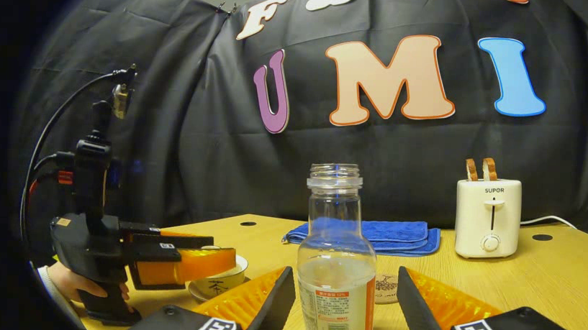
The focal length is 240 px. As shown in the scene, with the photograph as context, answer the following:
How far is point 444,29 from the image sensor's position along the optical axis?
1.634ft

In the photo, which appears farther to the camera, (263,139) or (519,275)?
(263,139)

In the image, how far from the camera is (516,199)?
0.814 feet

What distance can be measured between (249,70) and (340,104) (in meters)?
0.525

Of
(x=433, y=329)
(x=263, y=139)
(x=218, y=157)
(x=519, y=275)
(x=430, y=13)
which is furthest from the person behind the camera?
(x=218, y=157)

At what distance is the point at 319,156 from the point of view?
2.497ft

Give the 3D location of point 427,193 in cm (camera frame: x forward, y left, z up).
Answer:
(55.8, -36.9, -9.0)

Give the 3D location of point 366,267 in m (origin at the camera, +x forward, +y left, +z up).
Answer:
(0.132, -0.045, -0.077)

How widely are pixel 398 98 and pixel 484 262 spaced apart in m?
0.549

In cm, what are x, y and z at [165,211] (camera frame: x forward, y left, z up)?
(81.1, 53.7, -20.1)

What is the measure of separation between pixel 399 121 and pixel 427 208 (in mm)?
301

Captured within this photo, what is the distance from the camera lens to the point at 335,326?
0.406 feet

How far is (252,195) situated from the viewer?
93.9cm

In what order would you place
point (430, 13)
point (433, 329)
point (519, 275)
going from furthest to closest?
1. point (430, 13)
2. point (519, 275)
3. point (433, 329)

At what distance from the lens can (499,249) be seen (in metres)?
0.253

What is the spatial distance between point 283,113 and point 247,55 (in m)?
0.468

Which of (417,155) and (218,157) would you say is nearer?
(417,155)

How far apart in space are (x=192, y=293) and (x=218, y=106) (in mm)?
928

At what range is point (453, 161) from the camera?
1.686ft

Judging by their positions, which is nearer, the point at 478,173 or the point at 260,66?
the point at 478,173

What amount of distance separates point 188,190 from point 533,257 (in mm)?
1179

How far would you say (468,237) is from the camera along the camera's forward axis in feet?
0.997

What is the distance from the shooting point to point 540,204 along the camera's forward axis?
1.127ft
